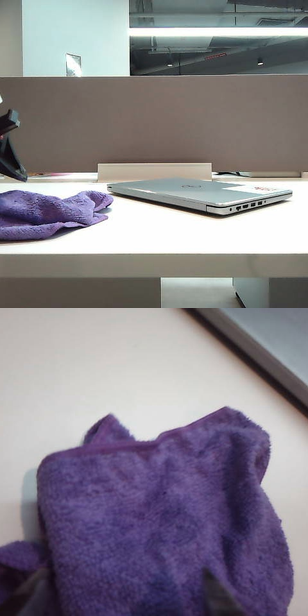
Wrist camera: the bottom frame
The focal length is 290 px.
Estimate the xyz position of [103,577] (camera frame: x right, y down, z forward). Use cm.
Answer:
(-2.0, 4.4, 11.2)

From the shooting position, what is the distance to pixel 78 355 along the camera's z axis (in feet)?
0.687

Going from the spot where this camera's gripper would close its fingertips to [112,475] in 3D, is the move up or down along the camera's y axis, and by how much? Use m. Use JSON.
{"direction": "up", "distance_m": 0.031}

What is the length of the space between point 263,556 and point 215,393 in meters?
0.139

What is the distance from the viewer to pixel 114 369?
216 mm

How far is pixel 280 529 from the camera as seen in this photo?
0.582 feet

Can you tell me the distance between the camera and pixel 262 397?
0.267 meters

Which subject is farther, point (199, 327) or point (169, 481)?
point (199, 327)

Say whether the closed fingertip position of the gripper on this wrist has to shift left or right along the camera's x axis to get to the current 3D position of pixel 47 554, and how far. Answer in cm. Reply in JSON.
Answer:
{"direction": "left", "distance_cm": 3.7}

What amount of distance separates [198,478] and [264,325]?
0.196m

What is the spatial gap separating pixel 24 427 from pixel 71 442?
28 millimetres

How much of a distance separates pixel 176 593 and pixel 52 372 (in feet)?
0.511

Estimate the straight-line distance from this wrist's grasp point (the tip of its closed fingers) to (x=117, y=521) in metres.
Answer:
0.040

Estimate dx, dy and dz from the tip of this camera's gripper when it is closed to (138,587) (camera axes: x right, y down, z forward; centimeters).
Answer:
(0.4, 1.2, 2.1)

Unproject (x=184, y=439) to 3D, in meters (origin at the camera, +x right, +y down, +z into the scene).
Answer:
(0.019, -0.014, 0.185)

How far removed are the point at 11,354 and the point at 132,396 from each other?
8.3 cm

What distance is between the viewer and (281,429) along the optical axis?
25.8 cm

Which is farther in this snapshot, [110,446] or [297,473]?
[297,473]

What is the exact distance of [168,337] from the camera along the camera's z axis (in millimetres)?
256

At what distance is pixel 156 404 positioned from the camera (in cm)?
21.6

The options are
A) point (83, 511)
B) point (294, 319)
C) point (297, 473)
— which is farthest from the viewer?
point (294, 319)

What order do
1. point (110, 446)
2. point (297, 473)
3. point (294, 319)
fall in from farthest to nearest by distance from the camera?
1. point (294, 319)
2. point (297, 473)
3. point (110, 446)

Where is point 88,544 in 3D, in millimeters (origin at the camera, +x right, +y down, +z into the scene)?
(-26, 33, 116)

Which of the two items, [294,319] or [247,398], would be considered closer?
[247,398]

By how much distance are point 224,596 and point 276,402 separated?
0.229 metres

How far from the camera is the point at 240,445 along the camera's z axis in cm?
18.7

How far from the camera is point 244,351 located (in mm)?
288
